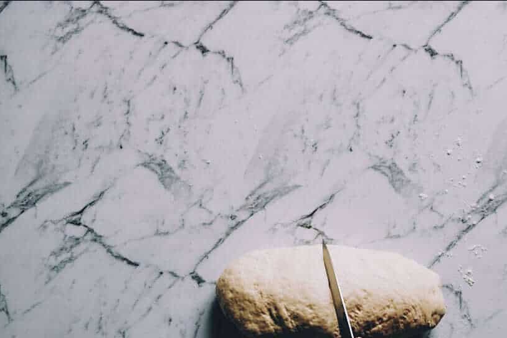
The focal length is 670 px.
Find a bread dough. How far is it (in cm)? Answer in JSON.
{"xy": [307, 305], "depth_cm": 64.5}
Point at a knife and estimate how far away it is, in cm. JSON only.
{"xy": [337, 297], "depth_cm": 64.4}
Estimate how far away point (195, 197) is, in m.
0.716
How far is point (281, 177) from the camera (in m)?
0.721
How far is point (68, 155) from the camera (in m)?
0.716
